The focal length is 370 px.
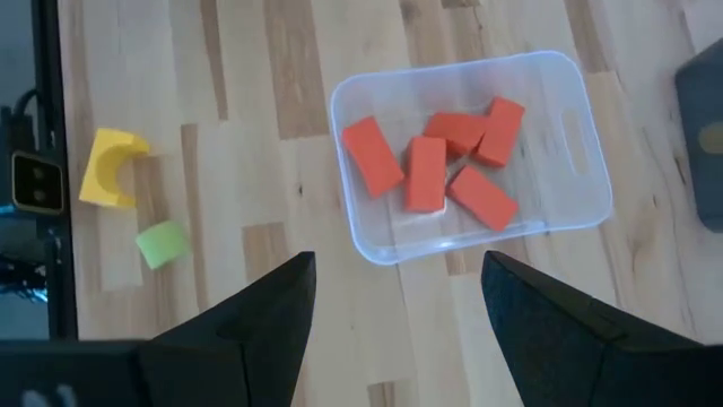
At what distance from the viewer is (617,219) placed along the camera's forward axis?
0.35 metres

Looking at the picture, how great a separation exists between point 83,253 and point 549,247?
0.42m

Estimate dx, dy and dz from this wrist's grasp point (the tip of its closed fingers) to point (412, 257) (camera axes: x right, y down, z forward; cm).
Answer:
(3.2, 2.7, 22.3)

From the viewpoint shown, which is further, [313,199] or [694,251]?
[694,251]

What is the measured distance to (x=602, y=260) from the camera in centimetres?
34.7

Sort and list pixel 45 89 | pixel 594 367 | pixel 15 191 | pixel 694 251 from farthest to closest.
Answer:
pixel 694 251
pixel 45 89
pixel 15 191
pixel 594 367

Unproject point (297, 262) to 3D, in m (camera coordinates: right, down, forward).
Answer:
(-0.018, 0.015, 0.097)

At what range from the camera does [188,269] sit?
0.32 metres

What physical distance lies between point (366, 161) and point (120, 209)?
0.22 meters

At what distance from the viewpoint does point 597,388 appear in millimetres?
60

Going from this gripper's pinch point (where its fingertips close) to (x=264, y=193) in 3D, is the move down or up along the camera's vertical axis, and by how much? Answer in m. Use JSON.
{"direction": "up", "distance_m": 0.030}

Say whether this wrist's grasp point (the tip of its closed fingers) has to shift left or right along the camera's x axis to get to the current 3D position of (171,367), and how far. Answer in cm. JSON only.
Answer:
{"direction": "left", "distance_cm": 3.3}

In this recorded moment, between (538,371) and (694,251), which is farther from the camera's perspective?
(694,251)

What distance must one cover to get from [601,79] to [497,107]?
13.1 cm

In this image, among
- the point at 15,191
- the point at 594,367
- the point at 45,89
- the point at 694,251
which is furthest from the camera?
the point at 694,251

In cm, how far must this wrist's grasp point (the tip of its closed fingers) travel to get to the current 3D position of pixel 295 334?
3.7

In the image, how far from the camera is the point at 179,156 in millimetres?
328

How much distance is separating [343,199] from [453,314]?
144mm

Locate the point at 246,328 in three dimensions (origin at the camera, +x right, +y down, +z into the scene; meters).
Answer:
(-0.021, 0.021, 0.063)

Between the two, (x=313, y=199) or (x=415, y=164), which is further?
(x=313, y=199)

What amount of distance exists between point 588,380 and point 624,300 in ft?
1.16

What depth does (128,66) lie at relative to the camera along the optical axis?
1.101 feet

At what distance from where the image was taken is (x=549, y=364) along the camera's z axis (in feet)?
0.24

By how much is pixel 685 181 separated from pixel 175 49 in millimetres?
516

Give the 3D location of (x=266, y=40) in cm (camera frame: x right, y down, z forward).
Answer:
(-9.6, -16.0, 35.0)

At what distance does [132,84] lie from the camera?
33.4 cm

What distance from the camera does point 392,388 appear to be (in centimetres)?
31.6
